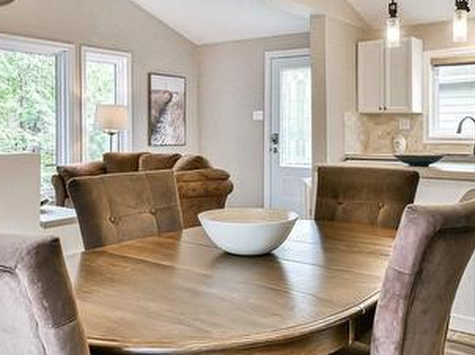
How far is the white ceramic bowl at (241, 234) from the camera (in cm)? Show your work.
Edge pixels: (198, 220), (297, 220)
Real size ≈ 32.3 cm
Apparent size = 297 - 198 = 99 px
Focal length ≈ 510 px
Depth = focal length × real size / apparent size = 510 × 32.3 / 99 = 166.4 cm
